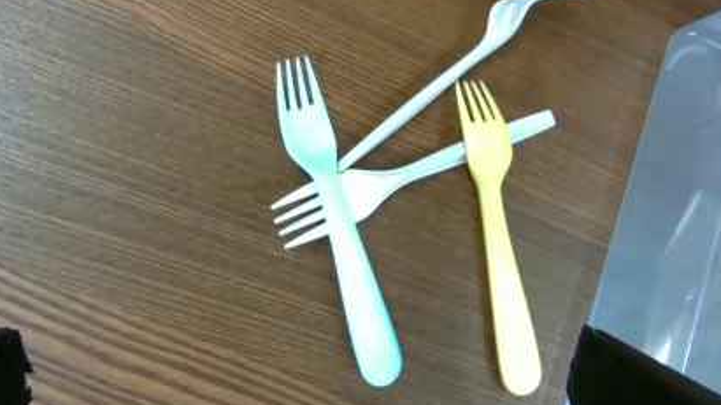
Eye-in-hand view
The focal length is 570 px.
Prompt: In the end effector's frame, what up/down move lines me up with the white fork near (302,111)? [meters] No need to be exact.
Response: 0.03 m down

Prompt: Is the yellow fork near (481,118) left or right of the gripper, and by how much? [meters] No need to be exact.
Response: 0.09 m to the right

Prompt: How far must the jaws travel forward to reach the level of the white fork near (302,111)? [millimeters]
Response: 182 mm

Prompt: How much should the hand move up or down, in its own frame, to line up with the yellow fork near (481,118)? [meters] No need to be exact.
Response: 0.04 m down

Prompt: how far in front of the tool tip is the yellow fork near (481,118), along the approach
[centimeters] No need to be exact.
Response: 20 cm

